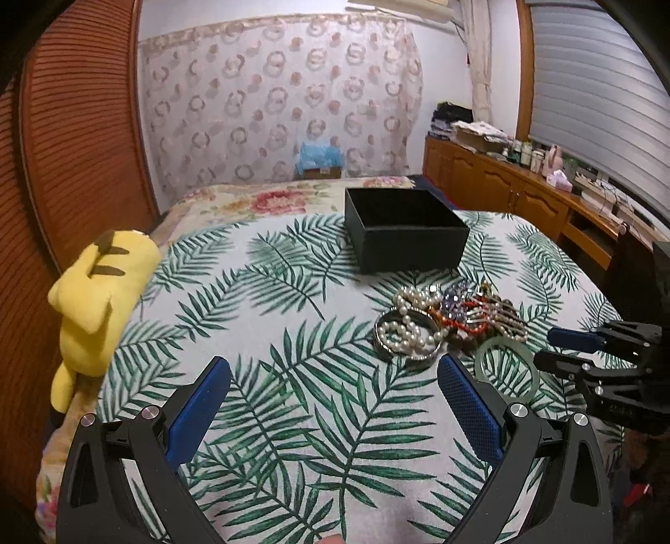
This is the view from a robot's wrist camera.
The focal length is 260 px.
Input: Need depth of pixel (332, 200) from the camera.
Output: about 46.7 in
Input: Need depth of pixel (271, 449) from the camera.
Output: about 5.7 in
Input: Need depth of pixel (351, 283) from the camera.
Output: about 10.9 in
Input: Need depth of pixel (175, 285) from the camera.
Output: about 10.8 in
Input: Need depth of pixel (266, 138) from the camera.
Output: about 70.0 in
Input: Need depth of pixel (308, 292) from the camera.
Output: about 10.4 in
